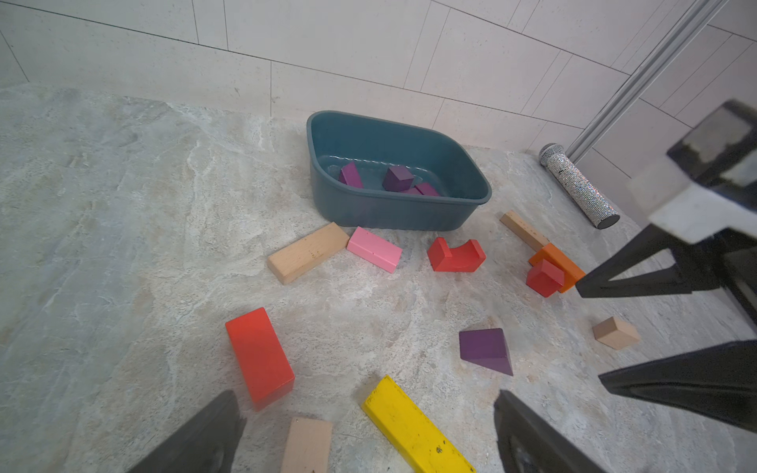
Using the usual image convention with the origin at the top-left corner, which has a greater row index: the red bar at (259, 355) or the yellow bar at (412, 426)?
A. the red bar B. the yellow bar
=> B
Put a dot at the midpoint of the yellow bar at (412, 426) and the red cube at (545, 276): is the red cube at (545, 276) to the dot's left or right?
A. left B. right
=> B
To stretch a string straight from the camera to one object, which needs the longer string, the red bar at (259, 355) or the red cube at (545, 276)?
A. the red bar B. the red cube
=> B
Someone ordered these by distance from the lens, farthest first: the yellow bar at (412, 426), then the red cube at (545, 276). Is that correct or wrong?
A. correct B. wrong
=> B
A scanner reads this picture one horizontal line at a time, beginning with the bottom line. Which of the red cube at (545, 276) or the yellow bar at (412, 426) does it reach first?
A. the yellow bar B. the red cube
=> A
